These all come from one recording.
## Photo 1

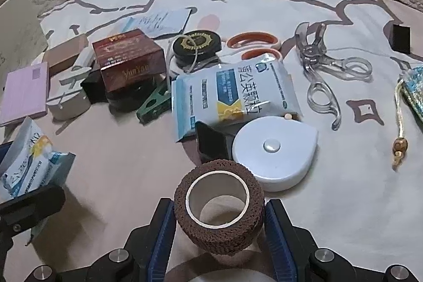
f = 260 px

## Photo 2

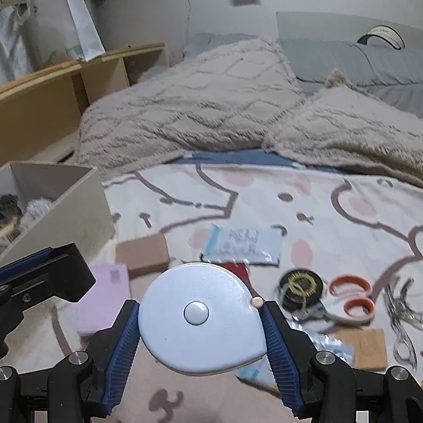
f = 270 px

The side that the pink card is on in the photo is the left.
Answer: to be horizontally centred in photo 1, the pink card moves right.
